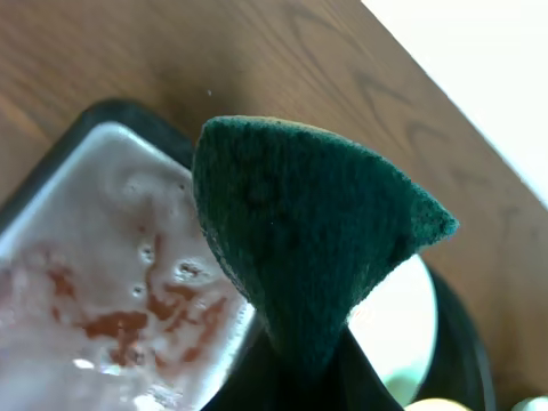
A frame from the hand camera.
- Say whether the surface at <417, 75> sits closer to the lens than the surface at <148, 78> does.
- no
